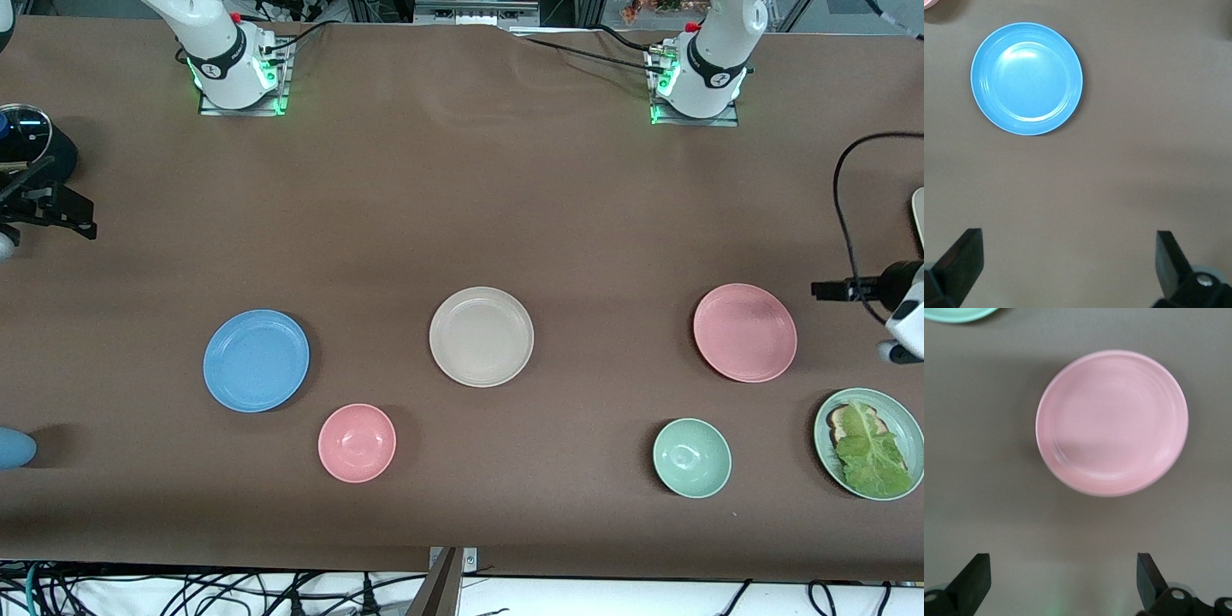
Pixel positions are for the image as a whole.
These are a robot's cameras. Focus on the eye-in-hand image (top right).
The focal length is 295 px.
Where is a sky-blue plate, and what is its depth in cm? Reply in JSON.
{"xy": [1026, 79], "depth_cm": 54.1}
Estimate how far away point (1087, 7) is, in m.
0.522
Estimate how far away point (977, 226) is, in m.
0.598
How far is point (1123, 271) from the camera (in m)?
0.617
